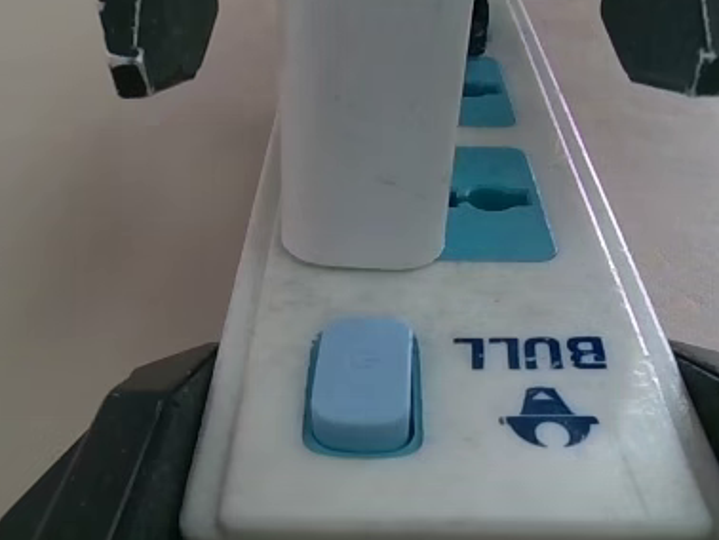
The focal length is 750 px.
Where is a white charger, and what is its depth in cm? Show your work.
Position in the image: (375, 63)
Edges: (282, 61), (466, 61)
Apparent size = 466 - 282 = 184 px
Actual size ≈ 2.2 cm
Distance = focal length * actual size / apparent size = 750 * 2.2 / 184 = 9.0 cm
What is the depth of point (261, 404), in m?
0.084
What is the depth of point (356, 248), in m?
0.101
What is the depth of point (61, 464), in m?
0.071
